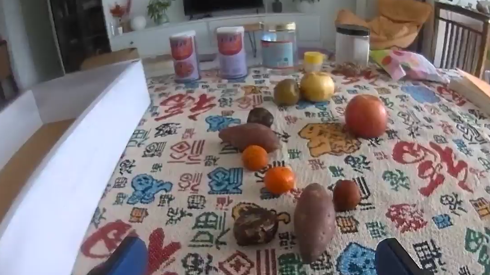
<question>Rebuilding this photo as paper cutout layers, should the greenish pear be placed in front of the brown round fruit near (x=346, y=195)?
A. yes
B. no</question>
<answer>B.</answer>
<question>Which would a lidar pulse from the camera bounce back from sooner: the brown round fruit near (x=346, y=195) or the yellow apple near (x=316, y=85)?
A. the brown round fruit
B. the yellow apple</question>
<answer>A.</answer>
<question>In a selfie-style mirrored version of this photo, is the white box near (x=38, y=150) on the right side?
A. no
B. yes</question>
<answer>B.</answer>
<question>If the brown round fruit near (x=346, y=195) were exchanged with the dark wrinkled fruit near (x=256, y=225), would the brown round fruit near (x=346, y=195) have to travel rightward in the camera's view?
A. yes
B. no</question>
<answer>B.</answer>
